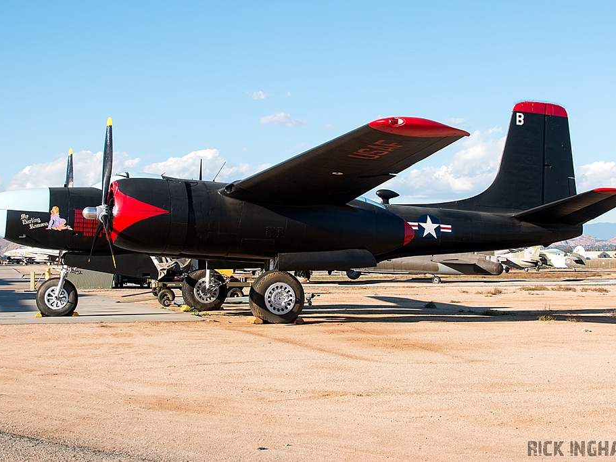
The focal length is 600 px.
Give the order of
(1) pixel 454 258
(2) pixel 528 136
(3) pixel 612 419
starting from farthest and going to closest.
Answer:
(1) pixel 454 258 → (2) pixel 528 136 → (3) pixel 612 419

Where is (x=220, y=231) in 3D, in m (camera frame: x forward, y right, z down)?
(13.89, -2.02, 0.02)

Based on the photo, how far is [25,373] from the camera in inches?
295

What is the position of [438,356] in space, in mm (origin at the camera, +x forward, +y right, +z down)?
(9472, 2038, 1966)

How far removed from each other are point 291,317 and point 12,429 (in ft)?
30.8

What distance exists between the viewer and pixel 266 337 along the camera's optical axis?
37.8 ft

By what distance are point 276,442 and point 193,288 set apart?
44.0 ft

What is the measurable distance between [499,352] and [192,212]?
23.7 feet

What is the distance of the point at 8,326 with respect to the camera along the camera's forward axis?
12.4 metres

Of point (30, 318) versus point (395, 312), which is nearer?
point (30, 318)

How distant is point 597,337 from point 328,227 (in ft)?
20.6

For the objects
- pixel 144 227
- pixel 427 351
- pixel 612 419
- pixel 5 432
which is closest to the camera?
pixel 5 432

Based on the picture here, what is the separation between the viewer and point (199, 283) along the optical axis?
1802cm

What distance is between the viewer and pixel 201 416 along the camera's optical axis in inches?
224

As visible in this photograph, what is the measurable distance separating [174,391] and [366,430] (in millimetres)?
2397

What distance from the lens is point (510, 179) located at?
1823cm

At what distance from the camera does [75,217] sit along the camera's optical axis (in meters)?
14.3

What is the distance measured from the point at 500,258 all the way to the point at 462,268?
16.3 m

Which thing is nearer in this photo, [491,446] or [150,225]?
[491,446]

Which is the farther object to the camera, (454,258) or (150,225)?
(454,258)

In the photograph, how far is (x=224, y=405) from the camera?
6.14 meters

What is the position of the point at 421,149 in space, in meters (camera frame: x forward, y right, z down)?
(12.61, 2.36, -1.70)

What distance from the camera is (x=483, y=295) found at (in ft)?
96.5
